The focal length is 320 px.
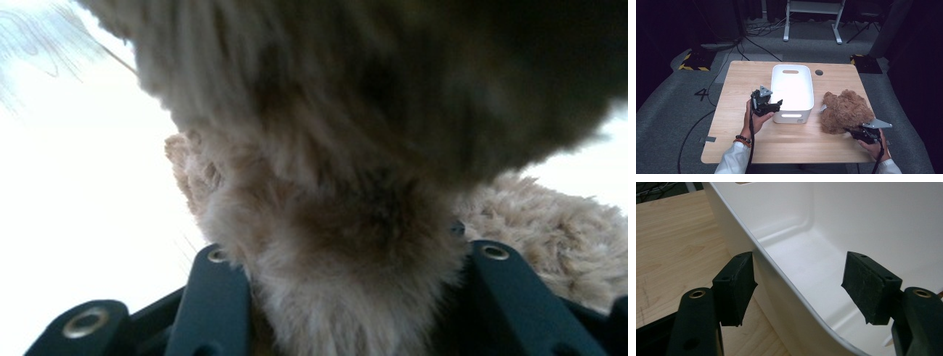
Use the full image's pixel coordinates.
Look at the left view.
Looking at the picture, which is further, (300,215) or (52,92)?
(52,92)

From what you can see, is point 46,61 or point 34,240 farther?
point 46,61

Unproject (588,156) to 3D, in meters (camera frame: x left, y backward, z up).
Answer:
(-0.198, -0.230, 0.015)

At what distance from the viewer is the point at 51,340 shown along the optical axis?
0.175 feet

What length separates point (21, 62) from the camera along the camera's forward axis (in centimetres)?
28.1

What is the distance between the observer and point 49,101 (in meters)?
0.247

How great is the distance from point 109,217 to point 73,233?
1.9cm

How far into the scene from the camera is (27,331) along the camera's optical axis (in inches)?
5.67

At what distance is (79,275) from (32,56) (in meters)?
0.242

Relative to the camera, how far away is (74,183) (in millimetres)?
197

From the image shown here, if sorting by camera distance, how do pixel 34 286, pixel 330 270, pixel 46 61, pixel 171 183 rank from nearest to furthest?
pixel 330 270, pixel 34 286, pixel 171 183, pixel 46 61

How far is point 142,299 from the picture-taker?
15.1 cm

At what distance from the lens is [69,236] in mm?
174

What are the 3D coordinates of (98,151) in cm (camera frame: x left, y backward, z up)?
(14.3, -21.3, 1.7)

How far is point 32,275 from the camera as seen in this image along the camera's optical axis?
16.0cm

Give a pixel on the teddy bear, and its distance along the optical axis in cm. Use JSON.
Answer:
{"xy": [333, 237], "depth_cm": 6.8}

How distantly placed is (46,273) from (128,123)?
0.368 feet
